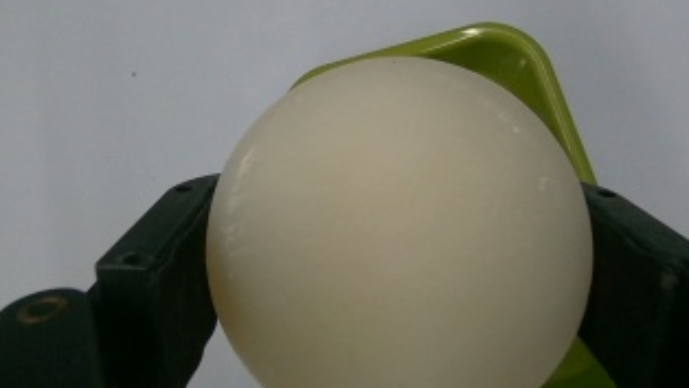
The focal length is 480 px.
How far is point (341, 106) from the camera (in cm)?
7.6
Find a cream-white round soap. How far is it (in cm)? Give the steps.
Location: (400, 240)
Endpoints: (209, 244), (589, 244)
Size in pixels = 589 - 209 = 380 px
Real size: about 6.2 cm
Depth = focal length * real size / size in pixels = 480 * 6.2 / 380 = 7.8 cm
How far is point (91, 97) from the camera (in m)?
0.202
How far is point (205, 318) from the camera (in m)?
0.080
